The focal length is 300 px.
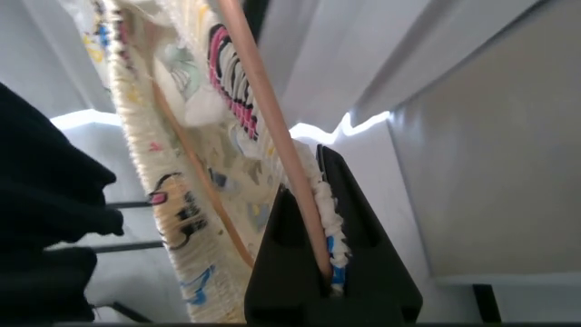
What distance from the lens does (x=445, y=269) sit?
1.212m

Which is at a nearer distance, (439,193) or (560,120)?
(560,120)

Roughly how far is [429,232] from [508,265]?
12.91 inches

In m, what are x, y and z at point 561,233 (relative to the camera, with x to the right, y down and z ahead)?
(0.807, 0.203, 0.855)

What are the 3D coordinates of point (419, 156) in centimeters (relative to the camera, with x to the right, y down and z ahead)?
(59.8, -3.7, 133.0)

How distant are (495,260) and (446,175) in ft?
1.155

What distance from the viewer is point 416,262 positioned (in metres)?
1.277

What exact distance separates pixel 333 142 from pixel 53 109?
1.073 metres

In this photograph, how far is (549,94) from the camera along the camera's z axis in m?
0.885

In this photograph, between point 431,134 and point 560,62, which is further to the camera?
point 431,134

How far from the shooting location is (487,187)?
1056 millimetres

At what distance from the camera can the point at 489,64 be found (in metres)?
1.042

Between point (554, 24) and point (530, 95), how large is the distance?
212 millimetres

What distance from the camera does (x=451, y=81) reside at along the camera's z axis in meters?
1.181

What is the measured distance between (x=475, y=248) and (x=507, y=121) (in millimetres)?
476

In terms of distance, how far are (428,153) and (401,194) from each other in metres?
0.221

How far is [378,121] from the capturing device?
4.660 feet

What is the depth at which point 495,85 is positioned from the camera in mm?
1027

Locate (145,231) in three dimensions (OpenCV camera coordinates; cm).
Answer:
(-50.1, 23.3, 102.9)

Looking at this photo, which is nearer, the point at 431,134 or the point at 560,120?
the point at 560,120

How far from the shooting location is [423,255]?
4.258 ft
